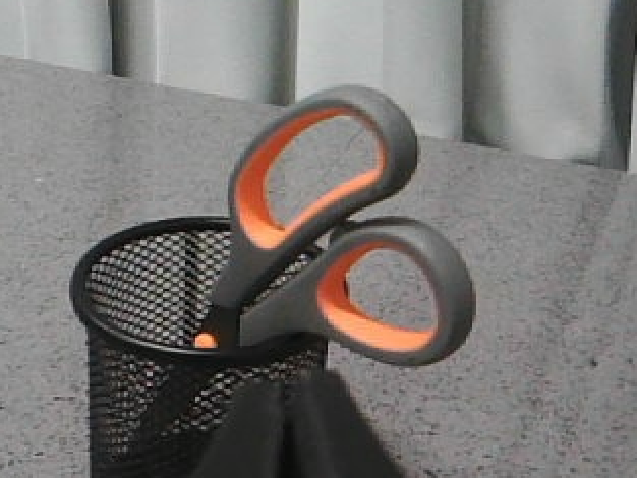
The surface at (522, 45) and the surface at (304, 452) are 662 millimeters apart.
The Euclidean distance from the surface at (483, 304) to the surface at (74, 442) measures 220 millimeters.
In camera coordinates, the surface at (483, 304) has a depth of 512 millimeters.
Along the camera's viewing axis, the surface at (522, 45) is 720 millimeters out.
Between the surface at (17, 106) and the surface at (194, 308), the distance is 391 millimeters.
Looking through the camera, the surface at (17, 426) is about 397 millimeters away.
The surface at (74, 442) sits 392 millimeters from the camera.
